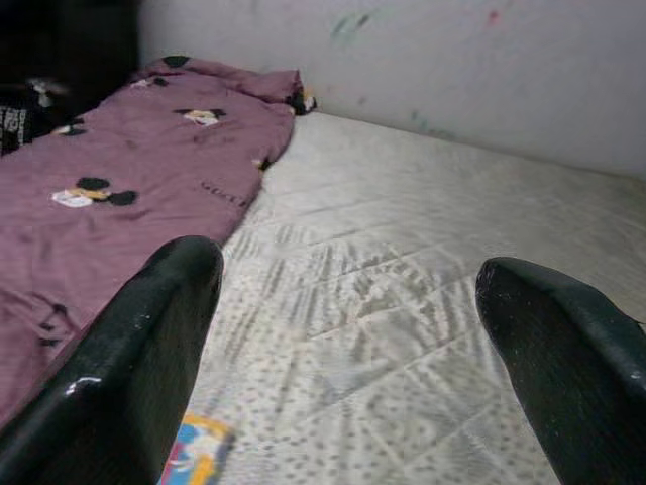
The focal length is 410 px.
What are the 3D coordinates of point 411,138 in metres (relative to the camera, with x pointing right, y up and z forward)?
(0.280, 0.337, 1.340)

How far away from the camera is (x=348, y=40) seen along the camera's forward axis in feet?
4.29

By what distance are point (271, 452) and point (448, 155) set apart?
3.532 ft

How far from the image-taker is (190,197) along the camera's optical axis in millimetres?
749

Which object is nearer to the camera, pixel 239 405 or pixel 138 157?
pixel 239 405

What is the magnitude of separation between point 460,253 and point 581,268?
0.871 ft

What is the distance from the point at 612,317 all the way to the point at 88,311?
539 millimetres

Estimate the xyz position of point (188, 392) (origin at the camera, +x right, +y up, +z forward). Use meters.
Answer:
(-0.029, -0.031, 0.086)

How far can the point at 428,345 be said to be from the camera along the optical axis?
57.7cm

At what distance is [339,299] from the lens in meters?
0.63

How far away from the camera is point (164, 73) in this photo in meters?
1.31

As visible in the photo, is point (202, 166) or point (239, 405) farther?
point (202, 166)

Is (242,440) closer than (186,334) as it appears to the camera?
No

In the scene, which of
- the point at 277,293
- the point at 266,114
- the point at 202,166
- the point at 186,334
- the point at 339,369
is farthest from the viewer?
the point at 266,114

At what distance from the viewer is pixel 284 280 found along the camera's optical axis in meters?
0.64

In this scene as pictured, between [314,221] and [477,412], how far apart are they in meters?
0.45

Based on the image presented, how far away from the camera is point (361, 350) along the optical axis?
0.55 meters

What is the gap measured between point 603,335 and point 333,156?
3.490 feet

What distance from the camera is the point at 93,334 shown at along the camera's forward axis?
61mm

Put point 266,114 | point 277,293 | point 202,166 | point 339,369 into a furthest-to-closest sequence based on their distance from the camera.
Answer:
point 266,114 → point 202,166 → point 277,293 → point 339,369

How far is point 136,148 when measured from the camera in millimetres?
890

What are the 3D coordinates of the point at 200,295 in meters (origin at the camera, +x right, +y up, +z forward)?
(-0.026, -0.011, 0.087)

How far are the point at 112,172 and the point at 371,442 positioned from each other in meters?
0.69
